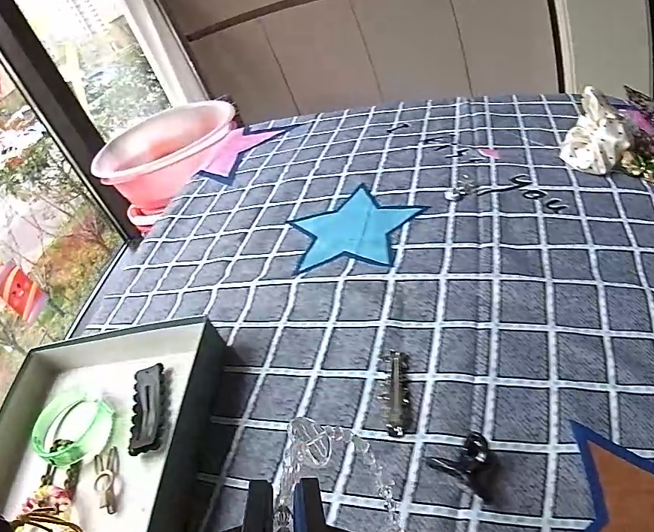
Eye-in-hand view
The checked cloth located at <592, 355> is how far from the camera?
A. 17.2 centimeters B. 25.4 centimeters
B.

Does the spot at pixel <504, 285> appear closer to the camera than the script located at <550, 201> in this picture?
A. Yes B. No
A.

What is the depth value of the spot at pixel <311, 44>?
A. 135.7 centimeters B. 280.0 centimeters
A.

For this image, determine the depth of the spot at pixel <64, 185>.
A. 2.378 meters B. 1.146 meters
B.

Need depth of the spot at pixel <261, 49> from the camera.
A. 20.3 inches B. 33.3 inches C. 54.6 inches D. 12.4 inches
C.

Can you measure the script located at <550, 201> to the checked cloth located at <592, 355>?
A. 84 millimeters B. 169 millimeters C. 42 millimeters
B.

